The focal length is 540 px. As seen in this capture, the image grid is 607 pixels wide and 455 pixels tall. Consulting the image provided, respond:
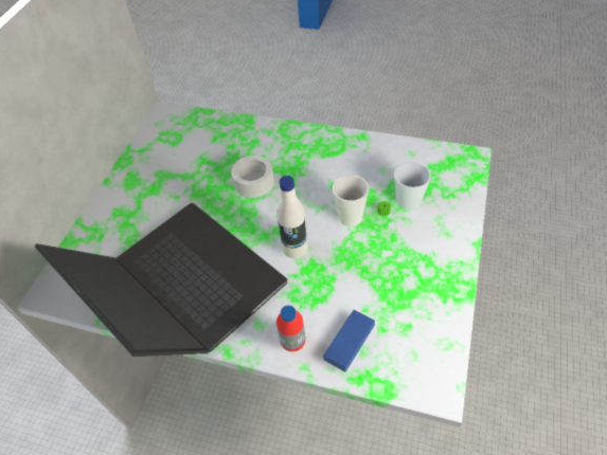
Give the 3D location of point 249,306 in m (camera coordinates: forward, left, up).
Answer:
(1.154, 0.117, -0.171)

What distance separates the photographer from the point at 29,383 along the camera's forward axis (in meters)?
1.99

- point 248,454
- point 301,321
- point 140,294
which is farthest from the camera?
point 248,454

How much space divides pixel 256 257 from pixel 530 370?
3.977 ft

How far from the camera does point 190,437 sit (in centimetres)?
182.9

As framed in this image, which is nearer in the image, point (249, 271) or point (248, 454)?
point (249, 271)

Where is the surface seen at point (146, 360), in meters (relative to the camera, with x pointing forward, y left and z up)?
(1.875, 0.553, -0.469)

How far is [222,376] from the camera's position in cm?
195.9

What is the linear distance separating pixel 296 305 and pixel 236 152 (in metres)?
0.51

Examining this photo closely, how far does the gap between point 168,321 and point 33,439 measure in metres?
1.14

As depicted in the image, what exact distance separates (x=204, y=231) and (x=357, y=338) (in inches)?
18.07

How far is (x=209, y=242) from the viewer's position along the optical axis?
126.7 centimetres

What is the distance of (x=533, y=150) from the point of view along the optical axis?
256.4cm

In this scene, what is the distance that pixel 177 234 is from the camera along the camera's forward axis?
4.229 feet

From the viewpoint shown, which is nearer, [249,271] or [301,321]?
[301,321]

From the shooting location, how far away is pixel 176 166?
145.0 cm

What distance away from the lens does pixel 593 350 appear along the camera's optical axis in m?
1.94
